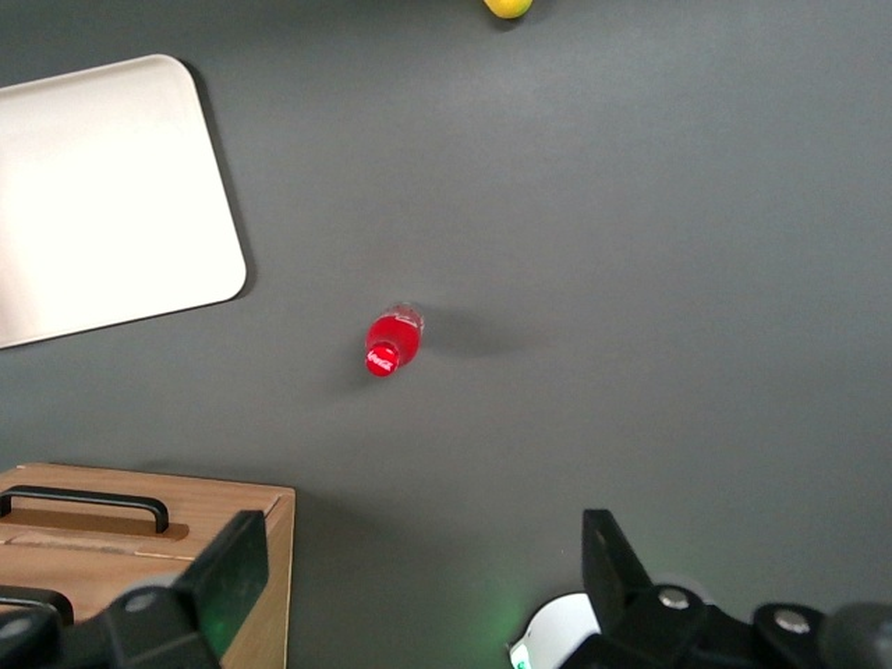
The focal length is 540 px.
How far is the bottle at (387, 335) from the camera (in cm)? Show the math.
Real size ≈ 5.1 cm
Opposite edges: (374, 322), (411, 359)
Size in pixels = sqrt((411 - 374)^2 + (359 - 322)^2) = 52 px
Distance = focal length * real size / size in pixels = 540 * 5.1 / 52 = 53.0 cm
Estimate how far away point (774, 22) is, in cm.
56.5
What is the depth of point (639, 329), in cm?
62.7
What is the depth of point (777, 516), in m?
0.678
